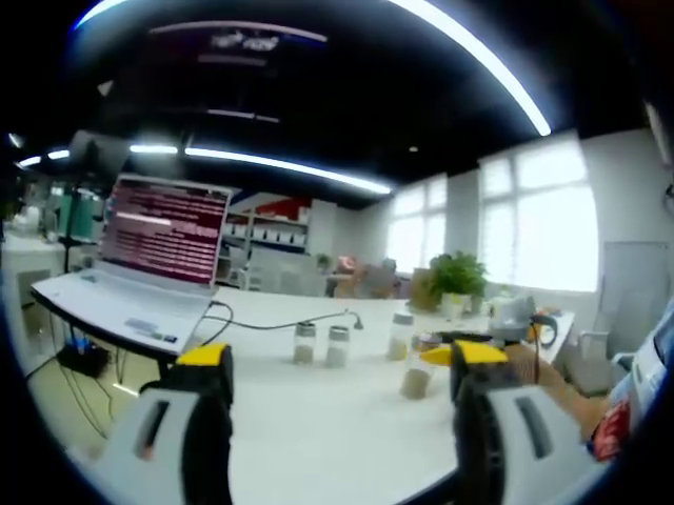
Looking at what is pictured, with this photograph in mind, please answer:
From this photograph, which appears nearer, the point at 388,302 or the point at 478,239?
the point at 388,302

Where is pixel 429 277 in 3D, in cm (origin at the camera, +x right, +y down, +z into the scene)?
(49.8, 16.1, 120.0)

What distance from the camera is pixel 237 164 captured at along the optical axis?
4413mm

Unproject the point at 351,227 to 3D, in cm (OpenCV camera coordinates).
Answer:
(21.6, -59.8, 602.4)

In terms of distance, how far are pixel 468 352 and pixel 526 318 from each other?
0.275 metres

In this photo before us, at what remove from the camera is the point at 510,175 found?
2149 mm

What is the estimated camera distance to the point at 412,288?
135.6 centimetres

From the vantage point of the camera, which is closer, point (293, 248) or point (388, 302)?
point (388, 302)

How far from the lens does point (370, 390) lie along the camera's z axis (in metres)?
0.354

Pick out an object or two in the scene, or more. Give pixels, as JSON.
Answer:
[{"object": "laptop", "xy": [147, 263]}]

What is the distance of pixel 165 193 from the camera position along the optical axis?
1.249ft

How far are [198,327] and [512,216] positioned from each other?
10.077ft

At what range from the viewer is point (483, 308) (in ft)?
4.500

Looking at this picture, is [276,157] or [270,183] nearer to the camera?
[276,157]

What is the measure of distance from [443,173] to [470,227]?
118.1 cm

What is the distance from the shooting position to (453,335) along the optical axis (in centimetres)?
33.8

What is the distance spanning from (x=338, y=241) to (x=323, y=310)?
4.837 metres

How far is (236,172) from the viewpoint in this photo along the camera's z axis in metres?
4.768
